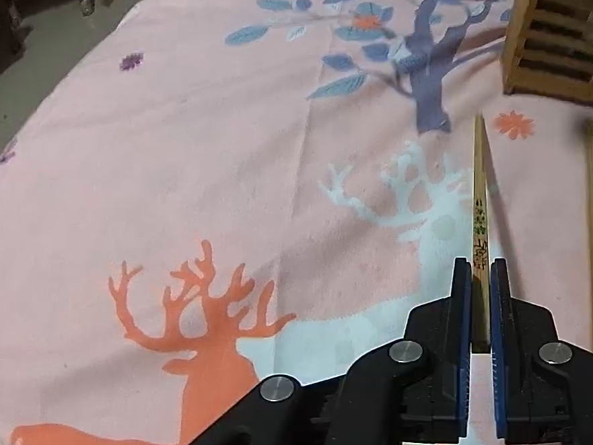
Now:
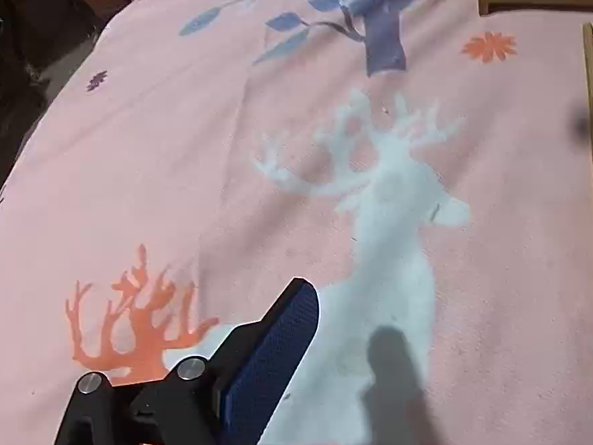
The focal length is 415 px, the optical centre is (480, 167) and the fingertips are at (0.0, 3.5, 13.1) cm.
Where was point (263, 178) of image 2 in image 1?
[333, 202]
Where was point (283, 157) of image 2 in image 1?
[351, 187]
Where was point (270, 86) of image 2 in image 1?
[329, 120]
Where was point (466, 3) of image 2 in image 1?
[492, 80]
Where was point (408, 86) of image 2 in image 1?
[452, 147]
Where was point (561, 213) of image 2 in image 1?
[565, 262]
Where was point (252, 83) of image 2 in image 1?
[313, 114]
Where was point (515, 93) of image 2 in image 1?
[534, 167]
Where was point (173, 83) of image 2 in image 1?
[226, 91]
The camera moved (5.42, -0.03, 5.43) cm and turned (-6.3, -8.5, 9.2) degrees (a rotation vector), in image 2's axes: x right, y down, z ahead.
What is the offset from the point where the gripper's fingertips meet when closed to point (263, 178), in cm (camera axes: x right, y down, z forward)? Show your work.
Match in image 1: (333, 202)
Lens distortion: too large to triangulate
Estimated depth ≈ 17.2 cm
Right of the camera ≈ -10.0 cm
Down from the camera ≈ 0.5 cm
From the fingertips = (right, down, depth) - fingertips = (-10.0, 0.5, 17.2) - (0.0, 3.5, 13.1) = (-10.0, -3.0, 4.1) cm
Is that point where the fingertips would close? no
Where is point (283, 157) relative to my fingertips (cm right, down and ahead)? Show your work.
Match in image 1: (351, 187)
Lens distortion: too large to triangulate
Estimated depth ≈ 17.9 cm
Right of the camera ≈ -9.3 cm
Down from the camera ≈ -0.5 cm
From the fingertips = (right, down, depth) - fingertips = (-9.3, -0.5, 17.9) - (0.0, 3.5, 13.1) = (-9.3, -4.0, 4.8) cm
Is that point where the fingertips would close? no
